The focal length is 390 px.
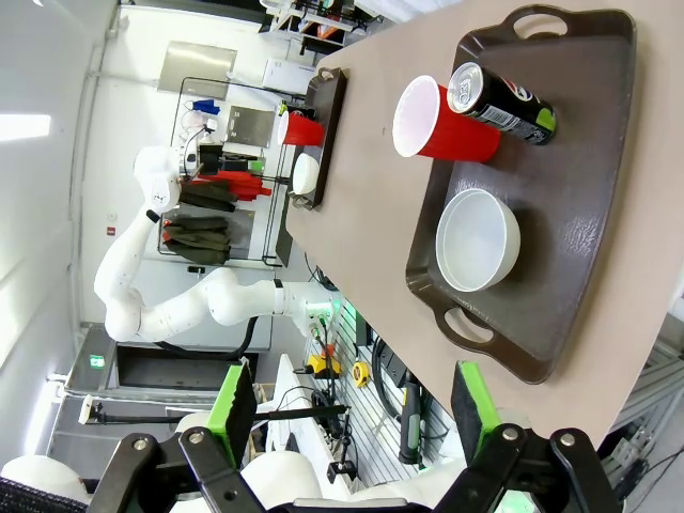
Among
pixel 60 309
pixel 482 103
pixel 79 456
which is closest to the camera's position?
pixel 482 103

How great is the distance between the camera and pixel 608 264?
29.8 centimetres

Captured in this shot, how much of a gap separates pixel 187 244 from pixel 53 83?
2.38 meters

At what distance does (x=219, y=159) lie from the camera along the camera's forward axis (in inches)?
37.48

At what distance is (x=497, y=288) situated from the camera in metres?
0.43

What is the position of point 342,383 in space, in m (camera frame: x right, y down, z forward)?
(-0.001, 0.359, 1.133)

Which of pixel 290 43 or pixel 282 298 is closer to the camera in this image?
pixel 282 298

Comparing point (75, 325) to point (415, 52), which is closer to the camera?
point (415, 52)

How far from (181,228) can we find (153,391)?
6.743 feet

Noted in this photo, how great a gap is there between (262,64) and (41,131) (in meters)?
2.60

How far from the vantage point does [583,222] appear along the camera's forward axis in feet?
1.07

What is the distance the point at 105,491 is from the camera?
76mm

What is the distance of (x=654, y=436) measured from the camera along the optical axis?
2.251 feet

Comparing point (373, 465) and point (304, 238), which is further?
point (304, 238)

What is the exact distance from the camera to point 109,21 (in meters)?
3.18

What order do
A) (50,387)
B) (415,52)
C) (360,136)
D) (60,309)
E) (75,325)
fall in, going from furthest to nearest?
(75,325), (60,309), (50,387), (360,136), (415,52)

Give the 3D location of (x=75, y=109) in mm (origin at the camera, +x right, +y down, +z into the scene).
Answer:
(-2750, -1590, 3077)

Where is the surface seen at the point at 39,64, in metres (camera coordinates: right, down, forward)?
(-2.381, -1.564, 2.048)

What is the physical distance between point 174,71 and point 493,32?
437.0cm

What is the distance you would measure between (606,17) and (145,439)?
46.3 centimetres

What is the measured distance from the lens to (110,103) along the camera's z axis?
11.771ft

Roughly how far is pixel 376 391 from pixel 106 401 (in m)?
3.86

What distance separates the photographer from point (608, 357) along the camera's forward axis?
0.938 feet
